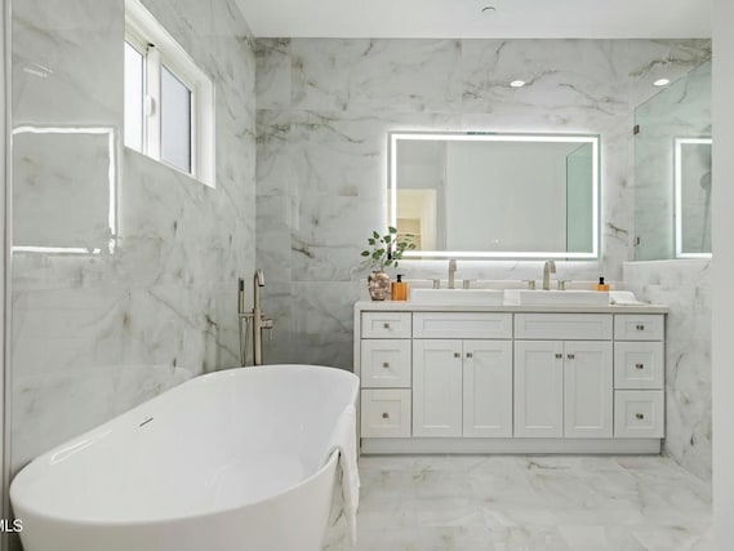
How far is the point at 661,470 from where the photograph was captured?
2612mm

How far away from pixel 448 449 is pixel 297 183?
198cm

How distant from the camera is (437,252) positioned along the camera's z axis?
3.36 meters

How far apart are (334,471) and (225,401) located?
107 centimetres

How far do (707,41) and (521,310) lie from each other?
91.5 inches

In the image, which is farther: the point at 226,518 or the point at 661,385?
the point at 661,385

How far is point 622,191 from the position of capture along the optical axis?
10.9 feet

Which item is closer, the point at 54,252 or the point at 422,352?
the point at 54,252

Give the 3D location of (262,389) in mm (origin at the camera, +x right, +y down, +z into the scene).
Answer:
(-493, 537, 2320)

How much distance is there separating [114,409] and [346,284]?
189cm

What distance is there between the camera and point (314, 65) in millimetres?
3357

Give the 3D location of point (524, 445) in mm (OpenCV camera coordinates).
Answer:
(927, 1002, 2842)

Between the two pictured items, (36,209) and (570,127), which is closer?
(36,209)

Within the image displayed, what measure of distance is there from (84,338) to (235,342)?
4.70 feet

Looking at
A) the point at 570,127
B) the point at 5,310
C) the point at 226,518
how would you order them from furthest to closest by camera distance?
the point at 570,127, the point at 5,310, the point at 226,518

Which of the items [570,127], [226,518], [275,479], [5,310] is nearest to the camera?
[226,518]

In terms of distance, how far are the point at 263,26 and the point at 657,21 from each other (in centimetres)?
253

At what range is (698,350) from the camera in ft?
8.38

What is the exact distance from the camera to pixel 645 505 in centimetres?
222

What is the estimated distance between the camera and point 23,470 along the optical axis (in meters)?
1.15

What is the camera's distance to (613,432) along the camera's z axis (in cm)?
280

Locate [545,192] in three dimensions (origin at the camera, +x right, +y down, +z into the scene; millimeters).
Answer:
(1239, -574, 3355)

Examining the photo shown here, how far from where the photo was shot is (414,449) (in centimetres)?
286
